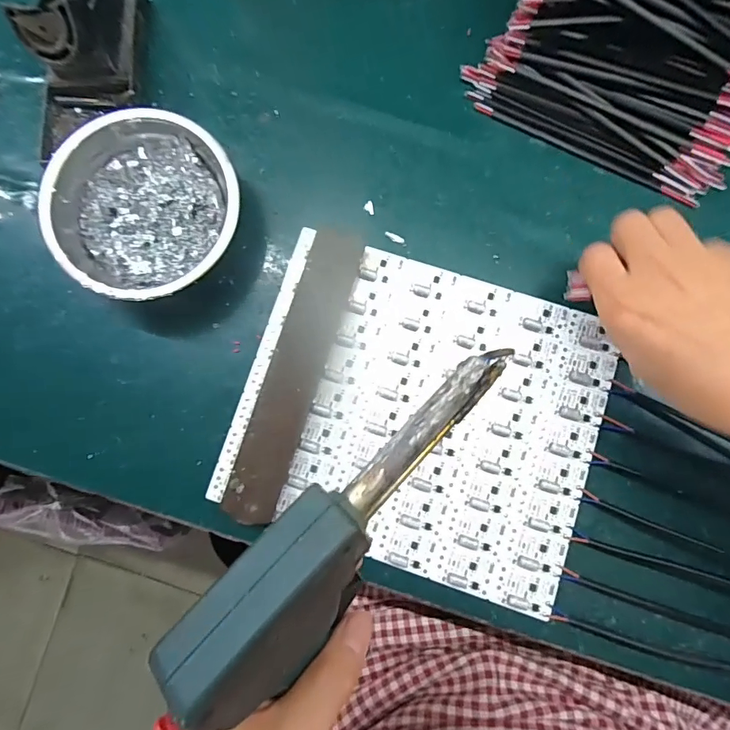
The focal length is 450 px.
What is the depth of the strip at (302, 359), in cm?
30.5
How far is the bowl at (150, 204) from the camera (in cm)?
31.6
